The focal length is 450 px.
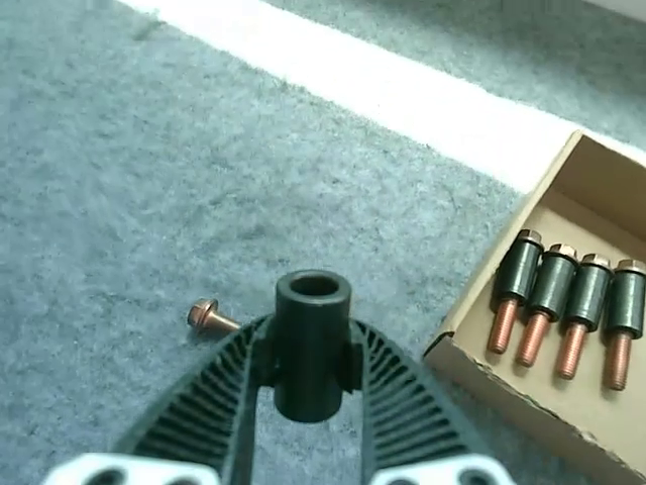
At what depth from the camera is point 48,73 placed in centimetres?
32.5

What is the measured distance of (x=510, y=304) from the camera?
0.831 ft

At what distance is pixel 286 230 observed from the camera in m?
0.279

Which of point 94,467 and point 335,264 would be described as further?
point 335,264

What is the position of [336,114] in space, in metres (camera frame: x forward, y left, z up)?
(0.323, -0.001, 0.091)

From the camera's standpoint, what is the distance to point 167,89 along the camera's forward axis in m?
0.324

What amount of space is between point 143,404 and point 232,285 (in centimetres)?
7.5

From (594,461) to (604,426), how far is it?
40 millimetres

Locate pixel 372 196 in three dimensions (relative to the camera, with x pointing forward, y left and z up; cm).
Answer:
(29.4, -2.5, 3.0)

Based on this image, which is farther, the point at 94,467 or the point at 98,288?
the point at 98,288

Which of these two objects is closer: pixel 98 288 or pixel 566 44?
pixel 98 288

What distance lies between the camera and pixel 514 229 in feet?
0.752

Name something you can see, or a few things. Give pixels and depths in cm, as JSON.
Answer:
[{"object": "black sleeve", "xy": [313, 338], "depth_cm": 10.2}]

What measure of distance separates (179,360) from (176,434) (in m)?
0.173

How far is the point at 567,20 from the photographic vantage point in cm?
38.5

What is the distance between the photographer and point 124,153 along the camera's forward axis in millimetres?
298

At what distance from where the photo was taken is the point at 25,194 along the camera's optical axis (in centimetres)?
27.9

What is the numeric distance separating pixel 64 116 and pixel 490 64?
31.2 centimetres
